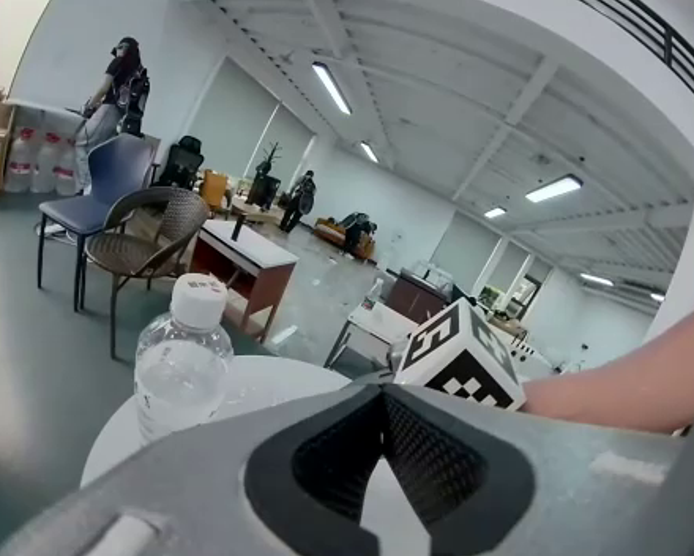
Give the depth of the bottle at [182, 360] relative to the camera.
around 0.14 meters
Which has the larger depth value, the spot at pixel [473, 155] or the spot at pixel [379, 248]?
the spot at pixel [379, 248]
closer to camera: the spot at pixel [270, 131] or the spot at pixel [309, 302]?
the spot at pixel [309, 302]
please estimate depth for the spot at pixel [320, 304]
around 3.07 meters
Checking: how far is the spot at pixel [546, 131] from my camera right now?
around 1.68 meters
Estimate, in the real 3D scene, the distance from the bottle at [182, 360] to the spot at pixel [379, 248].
around 4.86 meters
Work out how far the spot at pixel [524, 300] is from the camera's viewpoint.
around 4.28 meters
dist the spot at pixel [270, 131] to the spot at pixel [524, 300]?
around 6.48 meters
